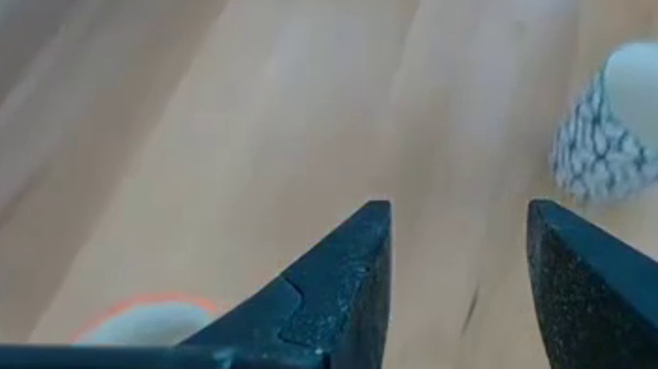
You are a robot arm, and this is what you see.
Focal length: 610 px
**If you covered the half of the photo that doesn't show the blue-patterned cream mug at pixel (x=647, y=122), which half would stay visible, left or right?**
right

**If you stood behind the camera looking the way it points, which hand would be on the side of the blue-patterned cream mug: left or right?**
right

